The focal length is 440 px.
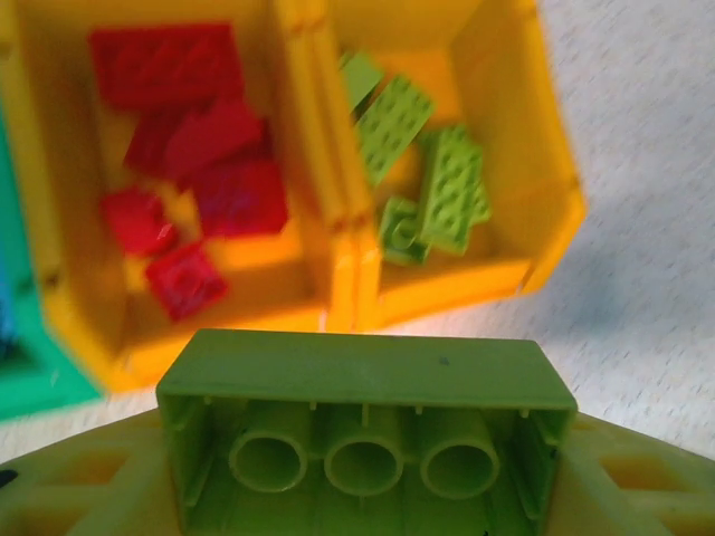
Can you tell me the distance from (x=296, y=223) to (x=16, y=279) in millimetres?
137

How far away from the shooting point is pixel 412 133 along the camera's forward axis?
25.6cm

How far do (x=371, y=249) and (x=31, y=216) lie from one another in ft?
0.428

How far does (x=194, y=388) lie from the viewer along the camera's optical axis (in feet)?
0.229

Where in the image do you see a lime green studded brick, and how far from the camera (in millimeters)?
(369, 385), 73 millimeters

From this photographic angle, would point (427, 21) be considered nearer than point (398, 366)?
No

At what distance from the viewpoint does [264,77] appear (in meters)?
0.237

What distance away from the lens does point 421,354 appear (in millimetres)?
81

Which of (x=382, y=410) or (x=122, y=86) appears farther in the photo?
(x=122, y=86)

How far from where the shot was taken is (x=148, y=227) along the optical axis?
21.0cm

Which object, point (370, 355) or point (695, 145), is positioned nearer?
point (370, 355)

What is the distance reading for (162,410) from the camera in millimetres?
69

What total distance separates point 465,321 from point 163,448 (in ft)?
0.772

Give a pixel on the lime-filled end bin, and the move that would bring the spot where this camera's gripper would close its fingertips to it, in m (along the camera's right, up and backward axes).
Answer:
(553, 223), offset (0.102, 0.057, -0.135)

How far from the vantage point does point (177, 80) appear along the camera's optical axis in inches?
8.06

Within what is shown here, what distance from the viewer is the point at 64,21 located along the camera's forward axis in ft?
0.613

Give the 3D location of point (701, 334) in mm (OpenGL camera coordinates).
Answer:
(260, -51, -325)

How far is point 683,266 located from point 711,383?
9.1cm

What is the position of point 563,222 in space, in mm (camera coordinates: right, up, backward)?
(105, 23, -221)
